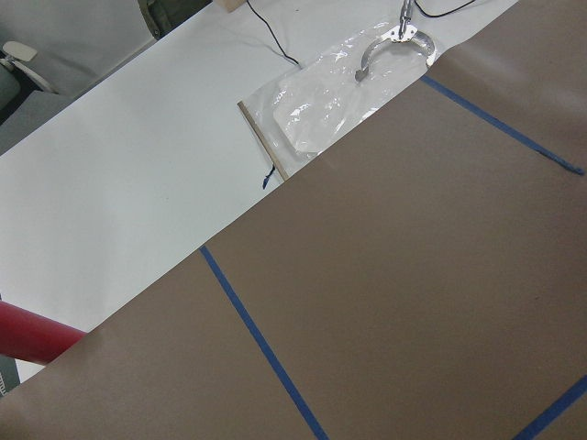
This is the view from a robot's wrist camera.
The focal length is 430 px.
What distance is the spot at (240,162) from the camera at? about 79.1 centimeters
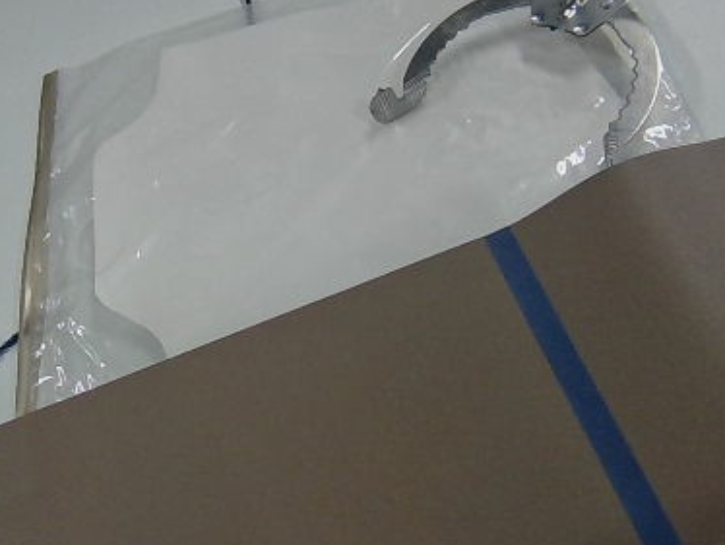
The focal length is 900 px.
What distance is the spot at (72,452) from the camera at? about 33.0 centimeters
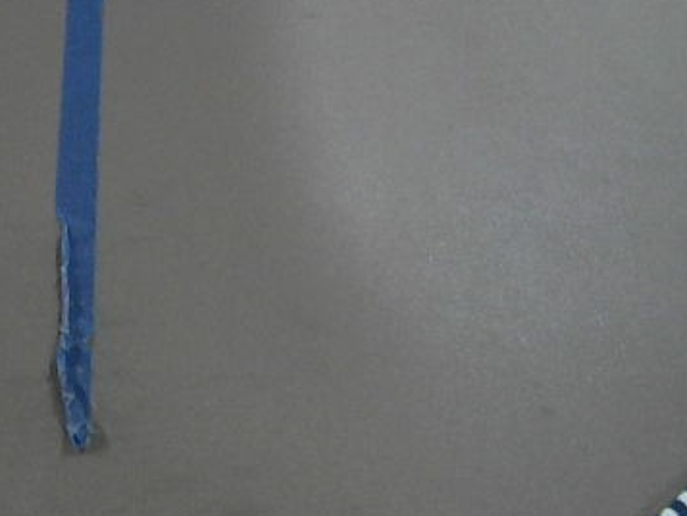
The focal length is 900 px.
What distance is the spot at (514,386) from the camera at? about 20.6 centimeters
